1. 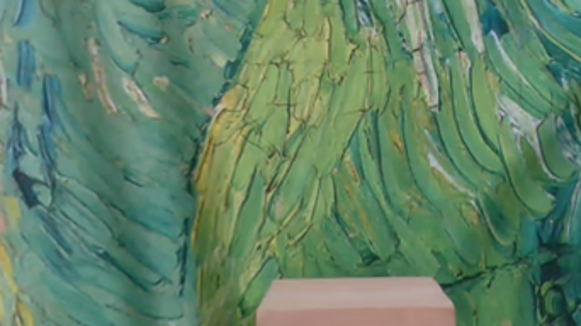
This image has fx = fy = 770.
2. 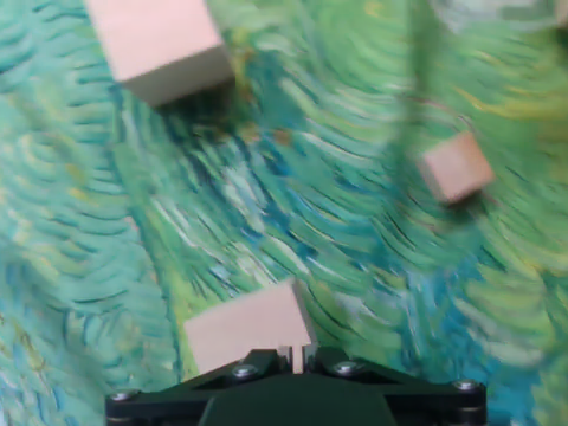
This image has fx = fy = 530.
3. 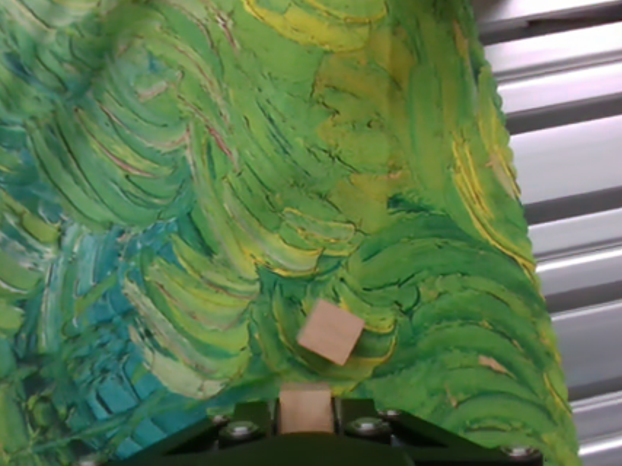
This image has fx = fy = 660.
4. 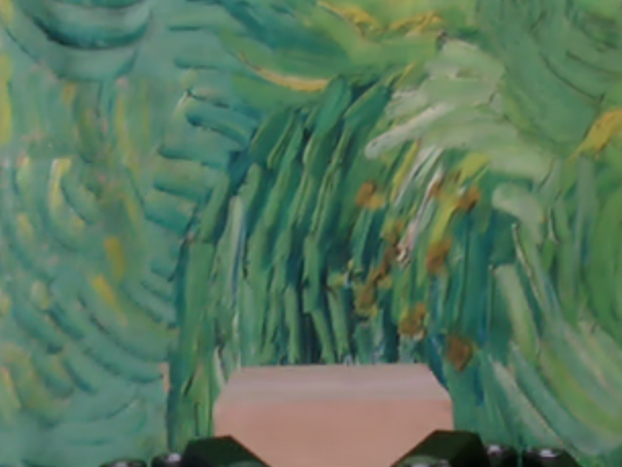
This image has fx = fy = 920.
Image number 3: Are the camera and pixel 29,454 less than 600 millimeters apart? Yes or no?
Yes
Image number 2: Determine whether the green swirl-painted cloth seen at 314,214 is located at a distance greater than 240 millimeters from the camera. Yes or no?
Yes
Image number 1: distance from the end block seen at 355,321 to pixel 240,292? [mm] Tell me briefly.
approx 70 millimeters
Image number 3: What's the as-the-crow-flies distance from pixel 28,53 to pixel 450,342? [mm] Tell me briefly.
Close to 212 millimeters.
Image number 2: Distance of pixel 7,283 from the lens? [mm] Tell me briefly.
Maybe 347 millimeters.
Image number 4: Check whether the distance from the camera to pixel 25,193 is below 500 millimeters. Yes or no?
Yes
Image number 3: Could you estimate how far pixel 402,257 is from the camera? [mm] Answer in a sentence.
The depth is 279 millimeters.
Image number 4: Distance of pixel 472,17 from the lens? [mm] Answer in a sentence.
The depth is 346 millimeters.
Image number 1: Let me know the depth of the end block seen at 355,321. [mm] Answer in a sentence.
I'd say 248 millimeters.
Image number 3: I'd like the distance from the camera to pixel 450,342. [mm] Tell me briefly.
280 millimeters or so.
